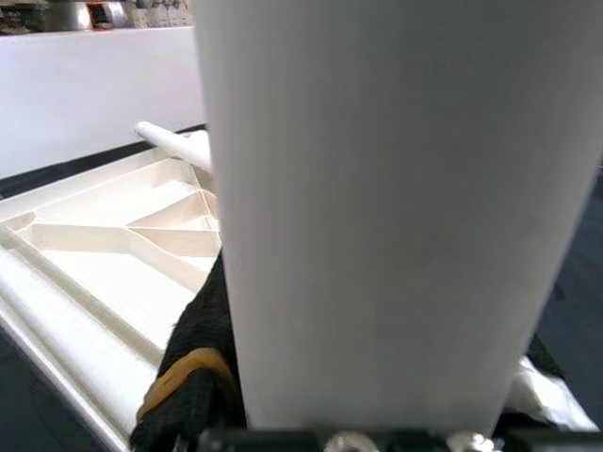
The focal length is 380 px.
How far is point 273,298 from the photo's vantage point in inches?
2.42

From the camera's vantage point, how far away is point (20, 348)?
25.3cm

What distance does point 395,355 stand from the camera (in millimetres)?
61

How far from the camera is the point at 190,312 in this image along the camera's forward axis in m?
0.07

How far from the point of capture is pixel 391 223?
0.05 meters

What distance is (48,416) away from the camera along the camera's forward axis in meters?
0.22

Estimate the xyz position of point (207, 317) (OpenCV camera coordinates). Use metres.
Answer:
(-0.018, 0.018, 0.072)

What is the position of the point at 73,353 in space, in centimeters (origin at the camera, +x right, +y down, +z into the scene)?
(-14.8, 8.6, 24.5)

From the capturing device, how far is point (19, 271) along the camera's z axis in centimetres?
30.9

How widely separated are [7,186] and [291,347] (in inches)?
21.55

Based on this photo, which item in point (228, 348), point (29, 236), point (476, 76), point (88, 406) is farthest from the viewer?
point (29, 236)

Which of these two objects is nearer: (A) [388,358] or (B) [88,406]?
(A) [388,358]

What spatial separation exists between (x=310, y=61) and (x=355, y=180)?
0.01 metres

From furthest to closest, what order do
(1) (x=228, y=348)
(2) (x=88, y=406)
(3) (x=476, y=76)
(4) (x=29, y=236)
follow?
1. (4) (x=29, y=236)
2. (2) (x=88, y=406)
3. (1) (x=228, y=348)
4. (3) (x=476, y=76)

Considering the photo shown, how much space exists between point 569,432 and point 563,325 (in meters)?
0.30

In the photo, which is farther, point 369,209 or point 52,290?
point 52,290

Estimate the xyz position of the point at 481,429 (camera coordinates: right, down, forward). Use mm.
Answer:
(32, 38, 69)

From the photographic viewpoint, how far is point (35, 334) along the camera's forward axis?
258mm

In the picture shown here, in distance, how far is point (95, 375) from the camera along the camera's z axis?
9.15 inches

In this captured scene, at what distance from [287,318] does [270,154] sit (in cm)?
2.7

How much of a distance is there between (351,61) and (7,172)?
61.4cm

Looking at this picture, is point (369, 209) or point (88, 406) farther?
point (88, 406)
